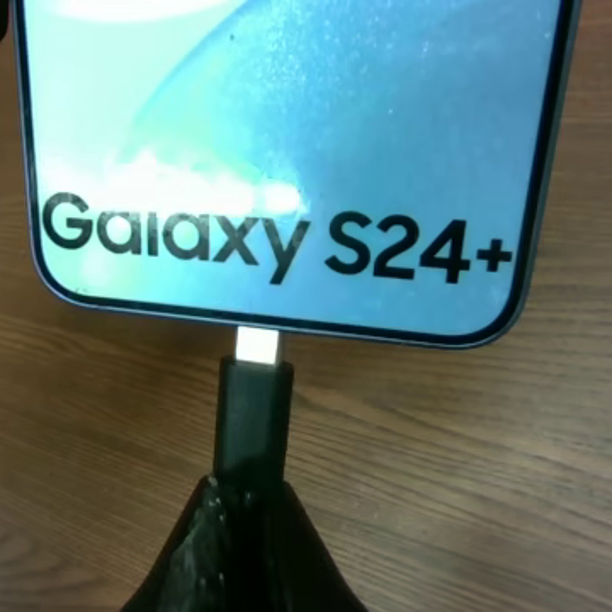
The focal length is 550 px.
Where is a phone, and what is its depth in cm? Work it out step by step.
Pixel: (289, 147)
Opposite edges: (28, 174), (548, 174)
Size in pixels = 548 - 28 = 520 px
True size ~ 7.3 cm
Depth = focal length * true size / size in pixels = 550 * 7.3 / 520 = 7.7 cm
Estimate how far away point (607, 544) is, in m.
0.28
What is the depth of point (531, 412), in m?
0.32
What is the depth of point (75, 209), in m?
0.08
